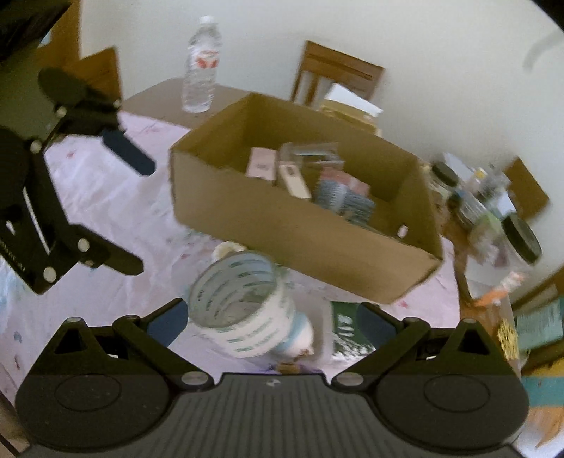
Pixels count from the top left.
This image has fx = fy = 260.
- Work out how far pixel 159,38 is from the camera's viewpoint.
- 1095 millimeters.
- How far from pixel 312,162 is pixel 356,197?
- 95 millimeters.
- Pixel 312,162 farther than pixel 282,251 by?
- 101 millimeters.
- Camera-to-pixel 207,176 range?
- 237 millimeters.
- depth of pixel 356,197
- 332 millimeters.
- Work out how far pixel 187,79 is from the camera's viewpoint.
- 453 millimeters.
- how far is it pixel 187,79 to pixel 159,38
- 1194 millimeters.
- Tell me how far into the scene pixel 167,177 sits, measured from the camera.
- 357 millimeters.
